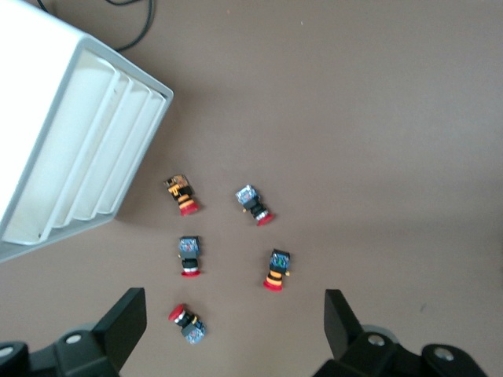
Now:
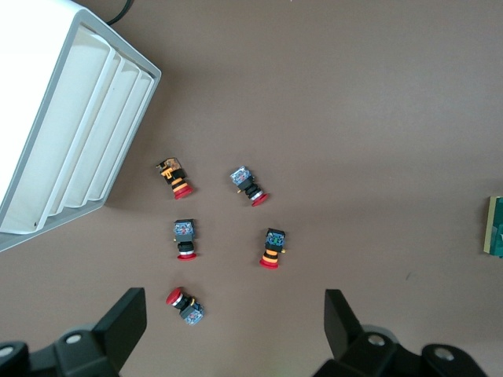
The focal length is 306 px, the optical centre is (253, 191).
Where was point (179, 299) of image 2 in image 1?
[181, 316]
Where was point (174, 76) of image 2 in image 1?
[186, 96]
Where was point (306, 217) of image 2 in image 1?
[313, 239]
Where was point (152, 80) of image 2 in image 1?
[164, 100]
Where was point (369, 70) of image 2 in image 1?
[381, 91]
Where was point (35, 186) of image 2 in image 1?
[39, 199]
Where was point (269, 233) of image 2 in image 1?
[274, 254]
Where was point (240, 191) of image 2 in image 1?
[245, 210]
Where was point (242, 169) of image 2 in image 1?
[248, 188]
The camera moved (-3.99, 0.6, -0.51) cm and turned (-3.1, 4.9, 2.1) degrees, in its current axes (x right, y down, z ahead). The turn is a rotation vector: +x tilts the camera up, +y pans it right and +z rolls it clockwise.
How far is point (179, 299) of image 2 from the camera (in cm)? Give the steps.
Same point in image 1: (181, 316)
Lens distortion: small
Without the rotation = (181, 316) rotated by (3.1, -4.9, -2.1) degrees = (159, 303)
Parallax in x = 159 − 179 = -20 px
Pixels from centre = 159 − 253 = -94 px
Depth = (focal length × move right − pixels from centre × move ahead) / parallax = (306 × (-3.99) − (-94) × (-0.51)) / (-20) = (-1220.94 − 47.94) / (-20) = -1268.88 / (-20) = 63.4 cm
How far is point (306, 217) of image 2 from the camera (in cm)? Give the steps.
Same point in image 1: (313, 239)
Lens distortion: small
Without the rotation = (313, 239) rotated by (3.1, -4.9, -2.1) degrees = (287, 220)
Parallax in x = 287 − 306 = -19 px
Pixels from centre = 287 − 253 = 34 px
Depth = (focal length × move right − pixels from centre × move ahead) / parallax = (306 × (-3.99) − 34 × (-0.51)) / (-19) = (-1220.94 − (-17.34)) / (-19) = -1203.6 / (-19) = 63.3 cm
